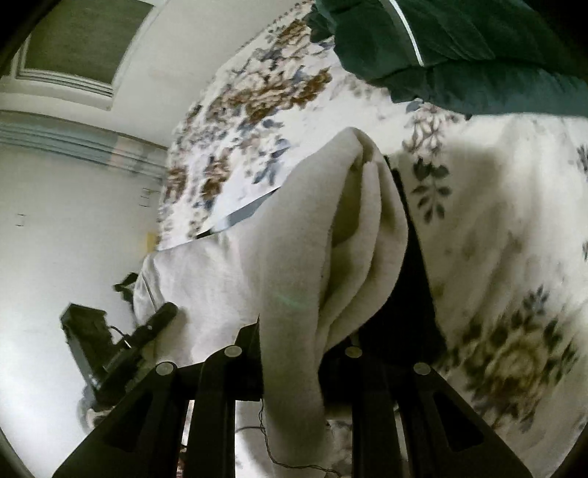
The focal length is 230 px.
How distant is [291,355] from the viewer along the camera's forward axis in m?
0.064

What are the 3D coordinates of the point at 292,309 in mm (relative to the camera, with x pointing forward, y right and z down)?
(68, 0, 19)

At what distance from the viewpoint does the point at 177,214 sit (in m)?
0.602

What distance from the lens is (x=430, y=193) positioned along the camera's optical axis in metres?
0.216

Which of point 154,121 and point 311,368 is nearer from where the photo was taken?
point 311,368

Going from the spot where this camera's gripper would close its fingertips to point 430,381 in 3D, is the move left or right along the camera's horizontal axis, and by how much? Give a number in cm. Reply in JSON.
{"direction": "right", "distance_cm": 4.4}

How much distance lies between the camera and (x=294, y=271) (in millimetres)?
72

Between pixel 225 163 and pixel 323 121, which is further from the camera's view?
pixel 225 163

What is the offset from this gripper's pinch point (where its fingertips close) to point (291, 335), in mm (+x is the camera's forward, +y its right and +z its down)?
(-63, -2, -9)

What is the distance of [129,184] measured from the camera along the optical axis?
4.781ft

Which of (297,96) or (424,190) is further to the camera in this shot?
(297,96)

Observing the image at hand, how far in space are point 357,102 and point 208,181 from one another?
37.9cm

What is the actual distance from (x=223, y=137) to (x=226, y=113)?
84mm

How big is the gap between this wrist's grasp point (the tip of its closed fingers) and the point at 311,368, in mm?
66

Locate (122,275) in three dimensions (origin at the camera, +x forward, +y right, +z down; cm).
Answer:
(140.4, -136.2, 21.8)

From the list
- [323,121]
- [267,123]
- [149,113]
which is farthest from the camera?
[149,113]

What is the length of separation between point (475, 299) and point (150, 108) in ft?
5.306

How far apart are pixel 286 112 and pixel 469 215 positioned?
339mm

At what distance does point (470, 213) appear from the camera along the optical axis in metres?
0.187

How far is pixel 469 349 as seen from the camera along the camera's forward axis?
0.554 ft

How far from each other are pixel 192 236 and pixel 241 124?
0.293 m

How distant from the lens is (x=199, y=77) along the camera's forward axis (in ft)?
2.856

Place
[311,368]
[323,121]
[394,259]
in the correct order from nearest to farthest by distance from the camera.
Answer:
[311,368] → [394,259] → [323,121]

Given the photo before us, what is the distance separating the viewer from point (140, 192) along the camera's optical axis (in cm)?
158.2

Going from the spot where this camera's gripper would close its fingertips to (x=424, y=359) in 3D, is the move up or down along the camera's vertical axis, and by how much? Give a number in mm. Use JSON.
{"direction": "down", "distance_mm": 70}

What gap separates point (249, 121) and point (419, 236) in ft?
1.321

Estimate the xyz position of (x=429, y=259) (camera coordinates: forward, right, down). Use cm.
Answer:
(21.3, 14.7, 1.3)
